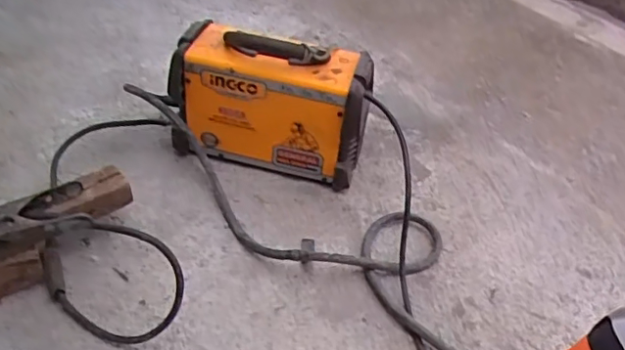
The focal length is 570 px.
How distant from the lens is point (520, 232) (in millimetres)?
879

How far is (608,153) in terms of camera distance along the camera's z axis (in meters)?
1.051

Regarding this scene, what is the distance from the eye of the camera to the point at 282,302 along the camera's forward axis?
2.415 ft

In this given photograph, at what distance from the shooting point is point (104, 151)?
3.066 ft

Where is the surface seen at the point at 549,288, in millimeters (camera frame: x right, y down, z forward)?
(328, 158, 793)

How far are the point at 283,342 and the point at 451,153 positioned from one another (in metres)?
0.493

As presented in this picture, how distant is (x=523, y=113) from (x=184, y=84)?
2.265 feet

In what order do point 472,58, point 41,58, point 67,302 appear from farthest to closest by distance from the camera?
point 472,58, point 41,58, point 67,302

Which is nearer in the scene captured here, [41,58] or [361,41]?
[41,58]

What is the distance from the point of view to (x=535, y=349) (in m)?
0.710

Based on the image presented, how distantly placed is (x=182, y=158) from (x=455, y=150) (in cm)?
47.5

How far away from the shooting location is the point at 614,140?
1.077 m

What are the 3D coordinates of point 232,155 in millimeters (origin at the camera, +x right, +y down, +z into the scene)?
(-128, -31, 914)

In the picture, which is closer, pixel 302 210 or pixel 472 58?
pixel 302 210

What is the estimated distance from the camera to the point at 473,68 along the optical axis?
1276 millimetres

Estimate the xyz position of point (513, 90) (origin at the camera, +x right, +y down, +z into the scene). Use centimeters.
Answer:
(43.3, -18.2, 123.0)

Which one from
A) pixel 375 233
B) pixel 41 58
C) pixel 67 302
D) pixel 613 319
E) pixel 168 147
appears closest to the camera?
pixel 613 319

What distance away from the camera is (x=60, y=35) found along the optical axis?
3.961ft

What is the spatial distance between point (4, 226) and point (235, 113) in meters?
0.378

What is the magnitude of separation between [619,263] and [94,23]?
1.120 metres

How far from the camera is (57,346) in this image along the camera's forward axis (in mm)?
667

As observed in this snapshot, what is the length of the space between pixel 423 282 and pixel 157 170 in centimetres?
44.7

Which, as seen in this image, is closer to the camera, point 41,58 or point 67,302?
point 67,302
